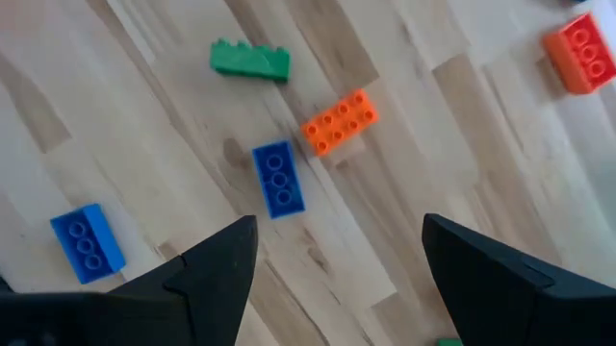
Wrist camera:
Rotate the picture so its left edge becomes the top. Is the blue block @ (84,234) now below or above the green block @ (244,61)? above
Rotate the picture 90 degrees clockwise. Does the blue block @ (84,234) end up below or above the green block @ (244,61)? above
